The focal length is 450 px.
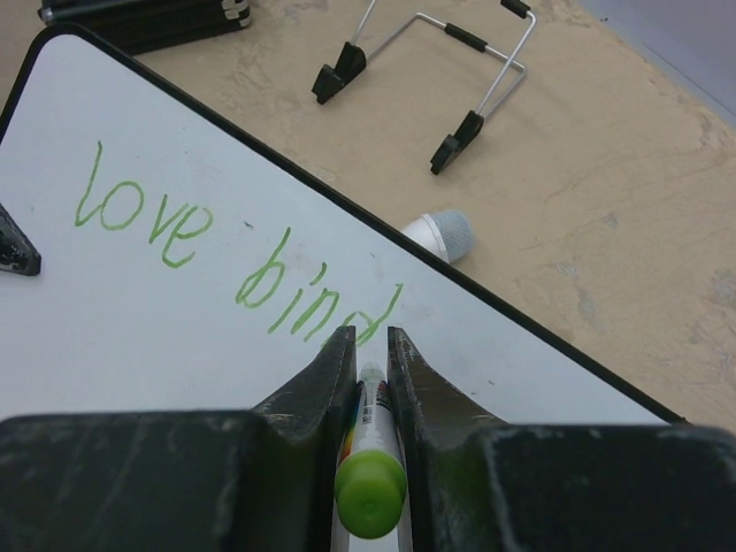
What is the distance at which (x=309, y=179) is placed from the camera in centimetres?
23.9

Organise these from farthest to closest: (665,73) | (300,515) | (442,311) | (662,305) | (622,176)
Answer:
1. (665,73)
2. (622,176)
3. (662,305)
4. (442,311)
5. (300,515)

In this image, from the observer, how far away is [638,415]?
22.3cm

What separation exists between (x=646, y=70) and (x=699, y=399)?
13.78 inches

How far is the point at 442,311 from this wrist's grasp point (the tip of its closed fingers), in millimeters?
92

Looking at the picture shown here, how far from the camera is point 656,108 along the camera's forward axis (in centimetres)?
46.6

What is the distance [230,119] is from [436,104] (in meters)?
0.217

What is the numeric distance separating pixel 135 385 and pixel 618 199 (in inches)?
16.82

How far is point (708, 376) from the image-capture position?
14.30 inches

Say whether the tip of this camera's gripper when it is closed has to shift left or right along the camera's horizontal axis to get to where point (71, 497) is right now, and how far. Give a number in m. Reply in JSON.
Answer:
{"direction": "left", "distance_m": 0.020}

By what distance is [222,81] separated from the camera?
491 mm

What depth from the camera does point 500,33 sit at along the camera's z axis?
50.7 cm

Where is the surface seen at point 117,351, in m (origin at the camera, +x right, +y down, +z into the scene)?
(-0.147, 0.038, 0.253)

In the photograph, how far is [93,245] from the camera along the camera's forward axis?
25.4 centimetres

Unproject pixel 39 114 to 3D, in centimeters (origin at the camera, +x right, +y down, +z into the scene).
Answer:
(-18.8, -9.4, 24.9)

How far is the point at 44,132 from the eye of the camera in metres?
0.250

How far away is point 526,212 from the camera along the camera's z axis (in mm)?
424

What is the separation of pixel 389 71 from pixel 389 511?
49.5cm

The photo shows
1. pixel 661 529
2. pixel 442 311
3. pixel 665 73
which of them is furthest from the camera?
pixel 665 73

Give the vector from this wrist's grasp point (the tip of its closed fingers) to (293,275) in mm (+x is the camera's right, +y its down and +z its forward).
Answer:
(-44, -22, 93)

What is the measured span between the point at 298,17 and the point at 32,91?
358 mm

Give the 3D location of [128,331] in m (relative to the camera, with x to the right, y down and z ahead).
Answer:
(-0.141, 0.027, 0.253)

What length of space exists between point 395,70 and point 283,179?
0.314 metres

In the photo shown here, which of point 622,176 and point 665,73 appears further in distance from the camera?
point 665,73

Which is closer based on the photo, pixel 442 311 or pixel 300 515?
pixel 300 515

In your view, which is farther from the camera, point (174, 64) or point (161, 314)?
point (174, 64)

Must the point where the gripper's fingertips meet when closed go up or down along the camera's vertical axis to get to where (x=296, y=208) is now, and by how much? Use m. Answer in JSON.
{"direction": "up", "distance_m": 0.058}
